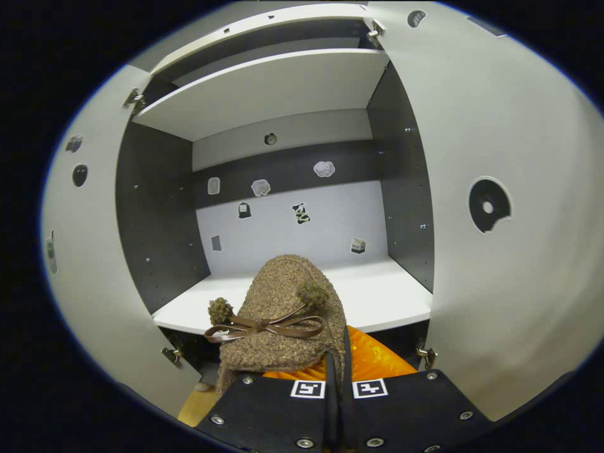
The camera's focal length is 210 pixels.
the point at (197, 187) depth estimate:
50.3 cm.
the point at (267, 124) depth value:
46.2 cm.
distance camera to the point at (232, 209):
50.7 cm.
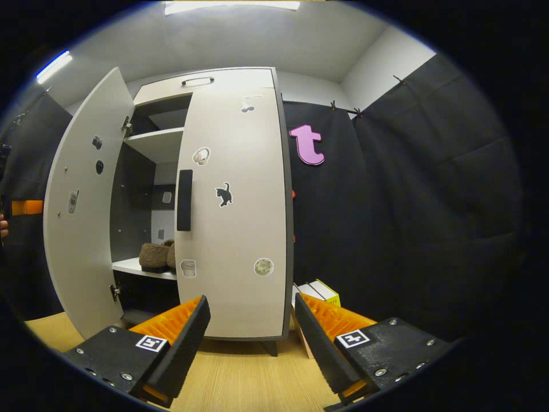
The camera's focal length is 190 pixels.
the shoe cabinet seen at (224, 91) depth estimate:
43.4 cm.
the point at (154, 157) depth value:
59.4 cm.
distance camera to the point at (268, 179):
40.0 cm.
